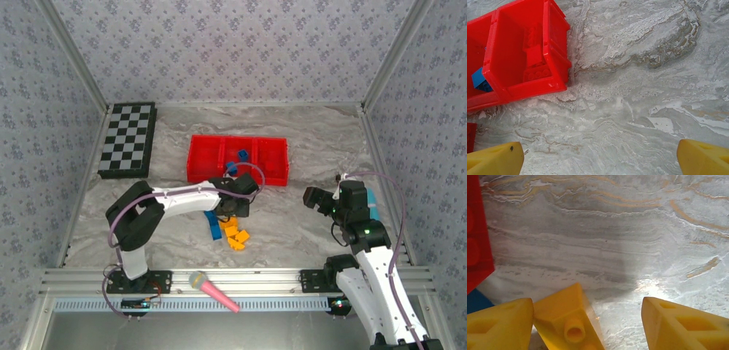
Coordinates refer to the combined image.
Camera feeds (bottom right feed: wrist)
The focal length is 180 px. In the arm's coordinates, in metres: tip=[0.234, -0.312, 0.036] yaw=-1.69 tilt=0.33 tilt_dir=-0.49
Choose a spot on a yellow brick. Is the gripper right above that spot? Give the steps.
Yellow brick: pixel (566, 320)
Going straight down, the gripper lands at: (586, 307)
Gap right in the picture ~ -0.011 m
Gap up in the picture ~ -0.001 m
Picture right, in the arm's axes = (cos(yaw), sin(yaw)) = (cos(-1.69), sin(-1.69)) = (-0.119, -0.993)
Picture up, in the arm's axes = (-sin(yaw), cos(yaw)) = (0.993, -0.119)
Move = gap right * picture right + gap up * picture up = -0.011 * (-0.119, -0.993) + (-0.001) * (0.993, -0.119) = (0.000, 0.011) m
Target = tip + move = (0.234, -0.312) + (0.000, 0.011) = (0.234, -0.301) m
Distance to move = sqrt(0.000**2 + 0.011**2) = 0.011 m
Lined up (within 0.02 m)? 0.011 < 0.02, so yes
